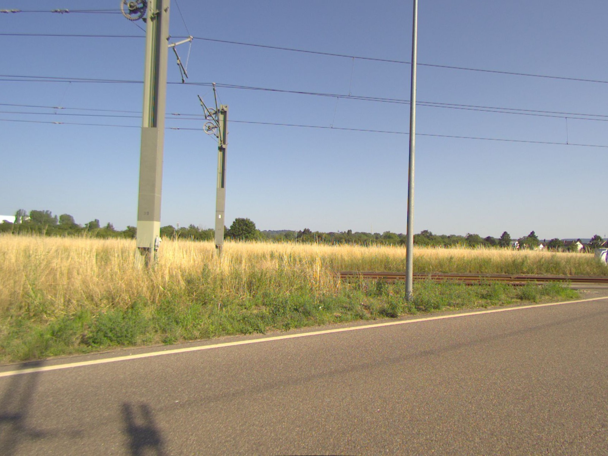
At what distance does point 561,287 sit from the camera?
9.91m

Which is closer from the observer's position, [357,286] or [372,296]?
[372,296]

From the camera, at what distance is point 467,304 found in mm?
7653

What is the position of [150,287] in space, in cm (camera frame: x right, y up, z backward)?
(-275, -104, -684)

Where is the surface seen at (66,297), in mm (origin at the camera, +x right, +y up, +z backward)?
(-3705, -1049, -5997)

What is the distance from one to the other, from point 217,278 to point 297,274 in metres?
1.71

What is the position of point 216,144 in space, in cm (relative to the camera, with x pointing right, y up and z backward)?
(-400, 365, -1737)

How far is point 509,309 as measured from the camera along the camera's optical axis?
737cm

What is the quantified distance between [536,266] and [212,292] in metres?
16.7

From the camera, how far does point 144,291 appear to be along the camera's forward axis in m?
6.58

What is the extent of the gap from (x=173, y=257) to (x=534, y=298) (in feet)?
26.7

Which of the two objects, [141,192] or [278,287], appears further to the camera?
[141,192]

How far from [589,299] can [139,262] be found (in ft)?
33.9

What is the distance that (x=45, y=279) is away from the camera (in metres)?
6.41

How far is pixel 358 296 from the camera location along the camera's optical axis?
304 inches

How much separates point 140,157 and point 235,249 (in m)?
9.28

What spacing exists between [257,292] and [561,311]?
5.98m

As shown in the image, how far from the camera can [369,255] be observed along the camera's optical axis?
17098 millimetres

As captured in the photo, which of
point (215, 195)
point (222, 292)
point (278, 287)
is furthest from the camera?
point (215, 195)

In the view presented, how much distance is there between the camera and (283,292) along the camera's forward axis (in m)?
7.21

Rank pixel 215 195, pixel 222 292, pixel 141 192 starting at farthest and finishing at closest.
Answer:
pixel 215 195 → pixel 141 192 → pixel 222 292

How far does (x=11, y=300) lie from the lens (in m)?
5.67

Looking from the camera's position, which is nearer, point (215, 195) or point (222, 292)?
point (222, 292)
